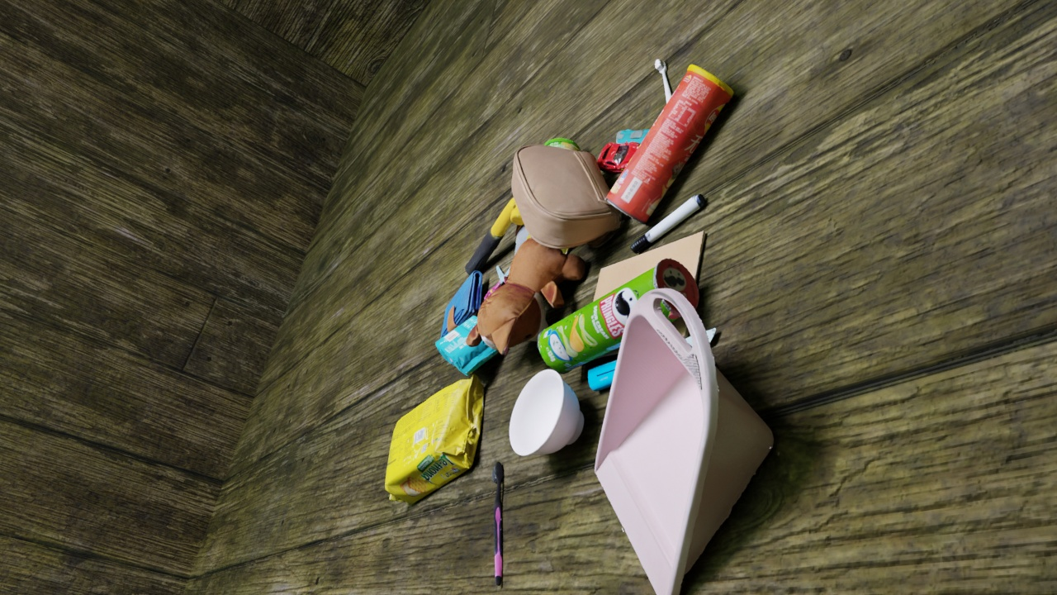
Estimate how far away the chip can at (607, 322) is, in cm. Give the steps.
Edge pixels: (541, 358), (693, 277)
Physical size across the view ~ 21.9 cm
Apparent size = sqrt((693 - 541)**2 + (358 - 277)**2) = 172 px
Focal length ~ 760 px
Depth = focal length * physical size / apparent size = 760 * 21.9 / 172 = 96.8 cm
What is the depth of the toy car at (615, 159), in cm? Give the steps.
Edge pixels: (599, 168), (638, 143)
Physical size across the view ~ 7.2 cm
Apparent size = sqrt((638 - 599)**2 + (168 - 143)**2) = 46 px
Depth = focal length * physical size / apparent size = 760 * 7.2 / 46 = 119.0 cm
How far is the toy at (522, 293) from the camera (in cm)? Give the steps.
Edge pixels: (560, 250), (494, 348)
Physical size across the view ~ 18.2 cm
Apparent size = sqrt((560 - 494)**2 + (348 - 250)**2) = 118 px
Depth = focal length * physical size / apparent size = 760 * 18.2 / 118 = 117.2 cm
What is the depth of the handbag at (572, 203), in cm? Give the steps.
Edge pixels: (519, 212), (619, 212)
Physical size across the view ~ 15.4 cm
Apparent size = 619 - 519 = 100 px
Depth = focal length * physical size / apparent size = 760 * 15.4 / 100 = 117.0 cm
